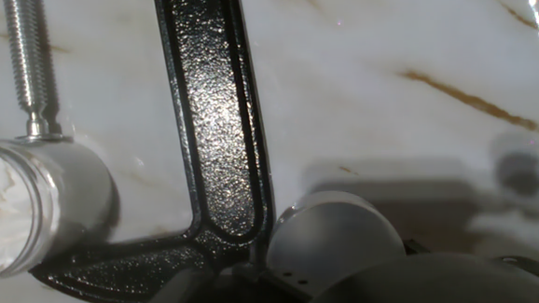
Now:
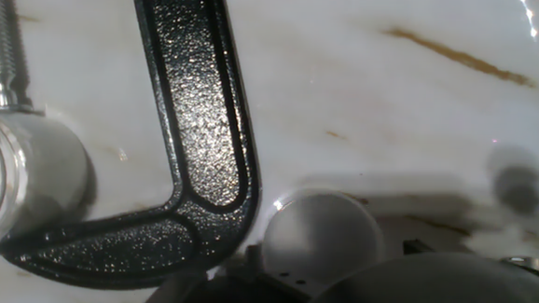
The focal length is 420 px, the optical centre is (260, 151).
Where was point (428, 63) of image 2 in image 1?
[440, 106]
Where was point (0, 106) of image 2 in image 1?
[32, 136]
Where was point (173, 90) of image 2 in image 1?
[195, 125]
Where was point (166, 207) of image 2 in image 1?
[185, 235]
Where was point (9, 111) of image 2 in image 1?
[41, 142]
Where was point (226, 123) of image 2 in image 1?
[244, 158]
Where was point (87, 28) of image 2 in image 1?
[115, 60]
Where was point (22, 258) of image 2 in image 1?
[50, 277]
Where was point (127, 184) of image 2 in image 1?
[148, 209]
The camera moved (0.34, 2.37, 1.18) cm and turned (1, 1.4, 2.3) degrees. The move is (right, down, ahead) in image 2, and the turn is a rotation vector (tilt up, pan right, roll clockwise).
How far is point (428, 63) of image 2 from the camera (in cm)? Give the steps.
Match in image 1: (440, 106)
Lens distortion: small
With the camera's turn undone = (440, 106) rotated by (-1, -1.4, -2.3) degrees = (426, 107)
Disparity in y = 107 - 63 = 44 px
Pixels from centre = 107 - 151 = -44 px
Depth = (focal length * move down - pixels from centre * move ahead) / disparity = (420 * 2.37 - (-44) * 1.18) / 44 = (995.4 - (-51.92)) / 44 = 1047.32 / 44 = 23.8 cm
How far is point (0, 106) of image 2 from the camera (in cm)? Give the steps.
Match in image 1: (32, 136)
Lens distortion: small
With the camera's turn undone = (32, 136) rotated by (-1, -1.4, -2.3) degrees = (18, 153)
Disparity in y = 153 - 106 = 47 px
Pixels from centre = 153 - 151 = 2 px
Depth = (focal length * move down - pixels from centre * move ahead) / disparity = (420 * 2.37 - 2 * 1.18) / 47 = (995.4 - 2.36) / 47 = 993.04 / 47 = 21.1 cm
